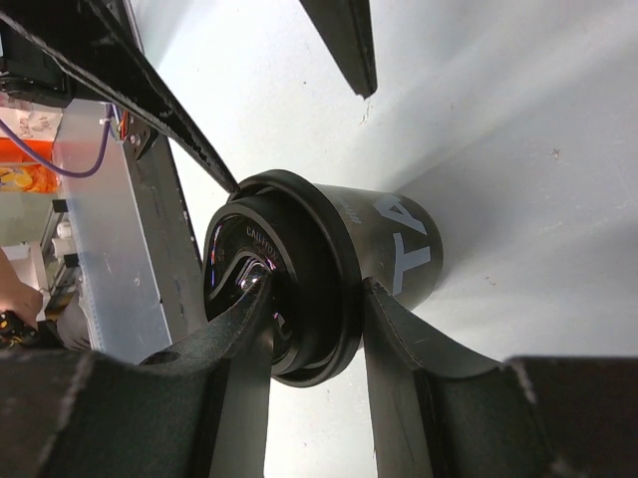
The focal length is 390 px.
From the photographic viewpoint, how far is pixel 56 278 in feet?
2.827

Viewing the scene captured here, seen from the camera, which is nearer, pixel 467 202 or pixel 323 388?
pixel 467 202

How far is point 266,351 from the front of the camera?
11.3 centimetres

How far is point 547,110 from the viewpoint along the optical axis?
16.5cm

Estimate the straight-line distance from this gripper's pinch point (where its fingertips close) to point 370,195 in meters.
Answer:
0.058

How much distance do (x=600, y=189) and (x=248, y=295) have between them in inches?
5.65

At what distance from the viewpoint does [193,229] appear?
411 millimetres

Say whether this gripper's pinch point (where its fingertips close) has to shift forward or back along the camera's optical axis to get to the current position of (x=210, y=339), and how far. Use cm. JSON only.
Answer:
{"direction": "back", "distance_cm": 6.3}

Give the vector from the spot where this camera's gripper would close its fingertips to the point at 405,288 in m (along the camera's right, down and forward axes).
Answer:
(0.038, 0.004, 0.029)

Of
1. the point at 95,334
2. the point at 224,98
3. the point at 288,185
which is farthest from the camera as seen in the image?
the point at 95,334

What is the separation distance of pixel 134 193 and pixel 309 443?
15.26 inches

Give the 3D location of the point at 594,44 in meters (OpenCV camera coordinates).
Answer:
(0.106, -0.078, 0.151)

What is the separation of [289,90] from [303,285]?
19.6 centimetres

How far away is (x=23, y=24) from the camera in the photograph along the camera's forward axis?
0.099m

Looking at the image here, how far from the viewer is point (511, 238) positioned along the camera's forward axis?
7.15 inches

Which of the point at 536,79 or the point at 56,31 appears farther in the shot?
the point at 536,79

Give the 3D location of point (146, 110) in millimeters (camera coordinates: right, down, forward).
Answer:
(-55, -41, 120)

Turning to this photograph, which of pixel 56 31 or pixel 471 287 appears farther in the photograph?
pixel 471 287

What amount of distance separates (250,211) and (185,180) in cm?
29.8

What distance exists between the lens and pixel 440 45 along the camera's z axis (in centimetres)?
19.7

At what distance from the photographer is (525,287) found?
0.587 ft

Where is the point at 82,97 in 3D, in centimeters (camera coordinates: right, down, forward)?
(-27.3, -16.4, 43.5)

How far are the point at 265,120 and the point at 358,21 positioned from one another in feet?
0.594

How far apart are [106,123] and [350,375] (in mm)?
495

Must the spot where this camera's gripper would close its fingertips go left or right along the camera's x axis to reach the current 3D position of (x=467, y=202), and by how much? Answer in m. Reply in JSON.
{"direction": "right", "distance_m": 0.073}

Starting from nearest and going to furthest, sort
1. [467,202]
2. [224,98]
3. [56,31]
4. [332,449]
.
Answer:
1. [56,31]
2. [467,202]
3. [332,449]
4. [224,98]

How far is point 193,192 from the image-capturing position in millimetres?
404
